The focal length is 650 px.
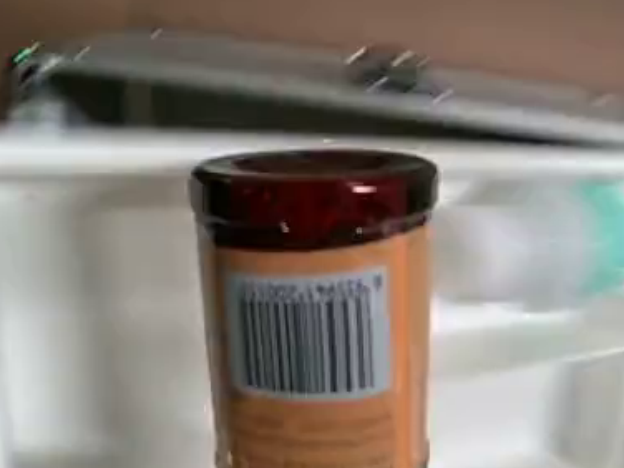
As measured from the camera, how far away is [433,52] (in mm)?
322

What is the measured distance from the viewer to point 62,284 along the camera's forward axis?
19.4cm

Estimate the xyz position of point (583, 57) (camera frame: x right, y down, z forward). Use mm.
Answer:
(134, -87, 318)

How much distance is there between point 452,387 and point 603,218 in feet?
0.321

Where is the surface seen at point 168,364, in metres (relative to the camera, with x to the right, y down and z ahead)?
(-0.044, 0.040, 0.198)

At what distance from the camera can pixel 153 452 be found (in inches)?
8.22

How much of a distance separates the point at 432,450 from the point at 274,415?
7.76 inches

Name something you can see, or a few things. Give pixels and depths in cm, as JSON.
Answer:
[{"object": "hydrogen peroxide", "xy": [563, 239], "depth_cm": 22.6}, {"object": "iodophor", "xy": [314, 342], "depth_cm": 9.9}]

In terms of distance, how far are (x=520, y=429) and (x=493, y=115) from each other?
143mm

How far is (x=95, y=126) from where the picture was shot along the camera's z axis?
0.227 metres

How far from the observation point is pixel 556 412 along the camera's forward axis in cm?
26.9

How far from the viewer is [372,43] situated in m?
0.322

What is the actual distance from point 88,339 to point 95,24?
0.187m

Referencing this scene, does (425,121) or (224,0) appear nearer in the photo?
(425,121)

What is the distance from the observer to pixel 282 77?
0.736 ft

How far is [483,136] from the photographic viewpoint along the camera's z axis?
0.220 m

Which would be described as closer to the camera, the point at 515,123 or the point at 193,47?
the point at 515,123

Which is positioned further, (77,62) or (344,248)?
(77,62)
